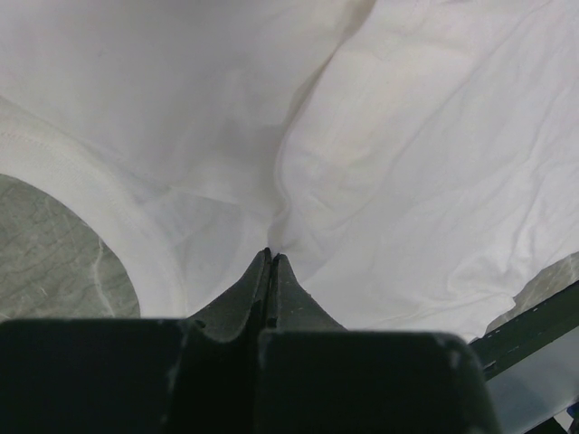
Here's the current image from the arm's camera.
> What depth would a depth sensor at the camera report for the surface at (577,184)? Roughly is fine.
30cm from the camera.
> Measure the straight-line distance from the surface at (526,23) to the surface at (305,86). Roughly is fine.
13cm
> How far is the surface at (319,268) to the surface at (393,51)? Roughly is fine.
I get 14cm.
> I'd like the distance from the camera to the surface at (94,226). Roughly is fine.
It's roughly 18cm from the lens.
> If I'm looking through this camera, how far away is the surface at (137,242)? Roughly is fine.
Around 19cm.
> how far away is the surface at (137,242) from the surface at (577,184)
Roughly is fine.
They're about 35cm apart.
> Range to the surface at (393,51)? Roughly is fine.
Roughly 18cm.
